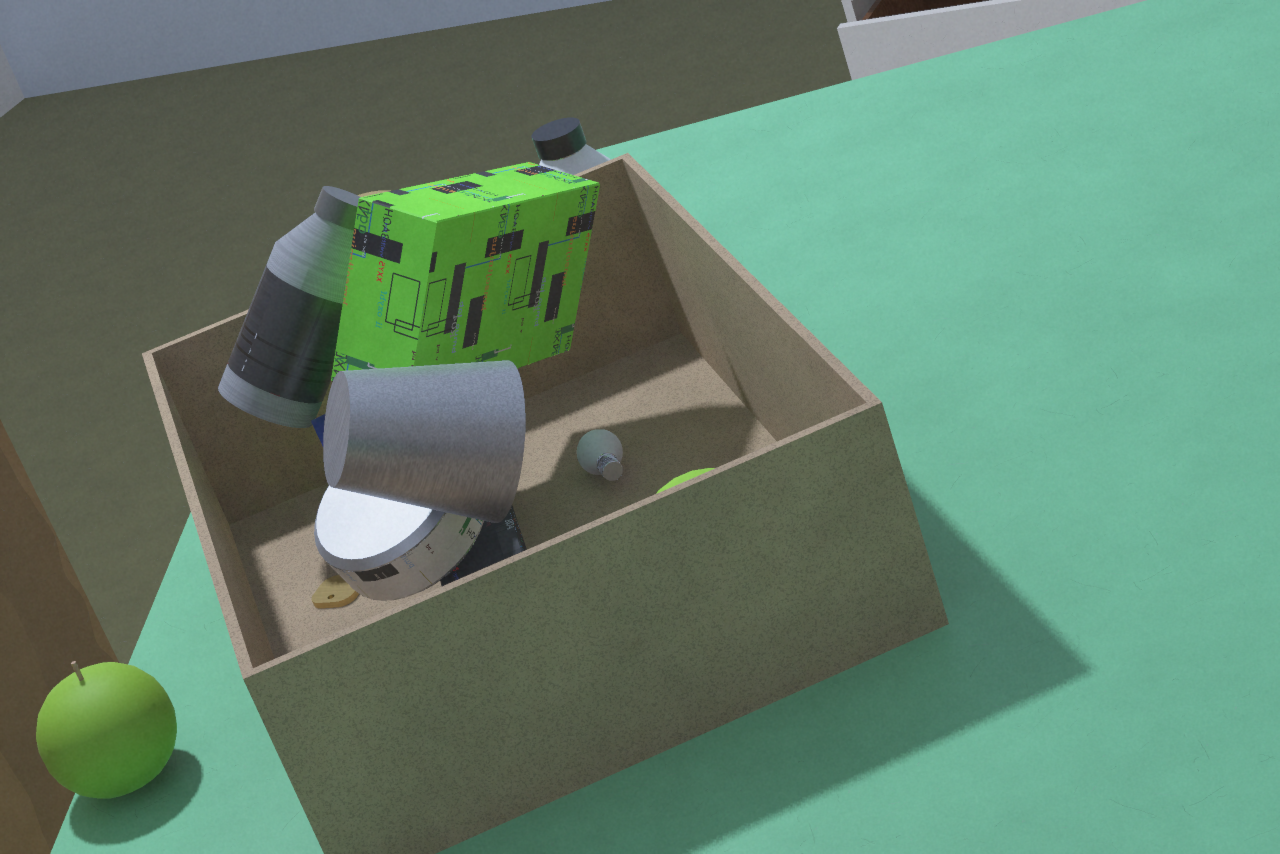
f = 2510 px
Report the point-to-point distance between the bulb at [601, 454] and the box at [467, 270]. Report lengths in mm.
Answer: 144
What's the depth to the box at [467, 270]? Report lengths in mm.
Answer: 1270
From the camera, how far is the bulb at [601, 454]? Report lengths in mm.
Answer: 1357
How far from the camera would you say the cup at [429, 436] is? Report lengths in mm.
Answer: 1162
